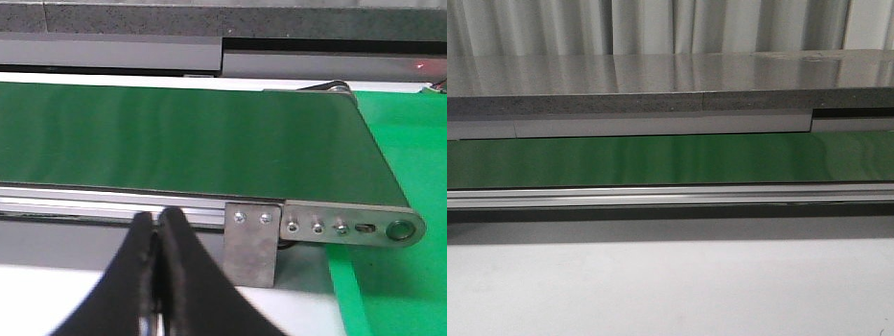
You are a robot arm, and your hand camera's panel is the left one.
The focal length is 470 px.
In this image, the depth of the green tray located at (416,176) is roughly 42 cm.
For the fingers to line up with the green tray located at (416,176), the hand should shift 23 cm to the right.
